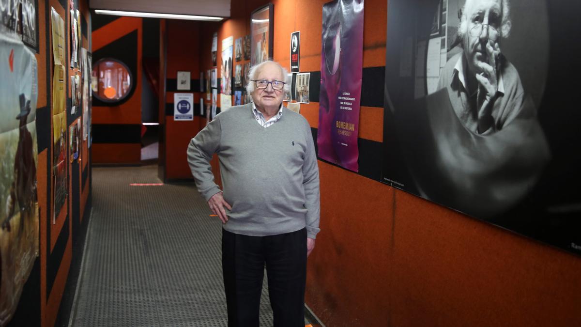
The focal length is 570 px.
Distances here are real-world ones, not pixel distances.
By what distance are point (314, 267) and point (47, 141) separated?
6.16 ft

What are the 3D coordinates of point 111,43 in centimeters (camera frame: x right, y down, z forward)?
(-335, -225, 1060)

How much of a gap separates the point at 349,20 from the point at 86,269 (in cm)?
303

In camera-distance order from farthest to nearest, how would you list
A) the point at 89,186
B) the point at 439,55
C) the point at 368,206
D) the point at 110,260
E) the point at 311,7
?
the point at 89,186, the point at 110,260, the point at 311,7, the point at 368,206, the point at 439,55

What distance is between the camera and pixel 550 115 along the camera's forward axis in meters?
1.58

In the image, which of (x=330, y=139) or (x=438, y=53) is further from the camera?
(x=330, y=139)

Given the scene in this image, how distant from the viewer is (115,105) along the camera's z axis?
1060cm

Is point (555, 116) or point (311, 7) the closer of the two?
point (555, 116)

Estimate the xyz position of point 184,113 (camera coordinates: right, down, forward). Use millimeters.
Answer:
(-1677, -787, 8938)

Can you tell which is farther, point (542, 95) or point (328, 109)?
point (328, 109)

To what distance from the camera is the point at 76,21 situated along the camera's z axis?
173 inches

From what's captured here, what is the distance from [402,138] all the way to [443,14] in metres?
0.56

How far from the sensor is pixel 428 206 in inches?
90.1

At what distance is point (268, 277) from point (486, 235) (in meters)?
1.10

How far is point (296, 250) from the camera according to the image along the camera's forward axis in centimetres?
252

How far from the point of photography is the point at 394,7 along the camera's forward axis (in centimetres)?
252

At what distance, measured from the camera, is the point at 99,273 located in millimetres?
4559

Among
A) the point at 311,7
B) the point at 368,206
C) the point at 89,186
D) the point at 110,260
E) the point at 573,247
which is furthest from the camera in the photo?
the point at 89,186

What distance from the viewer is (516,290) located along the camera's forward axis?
5.79 feet

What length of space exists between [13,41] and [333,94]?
1.99 m

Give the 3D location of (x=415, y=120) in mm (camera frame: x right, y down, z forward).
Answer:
(515, -177, 2330)

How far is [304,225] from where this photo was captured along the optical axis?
2576mm

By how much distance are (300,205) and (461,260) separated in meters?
0.76
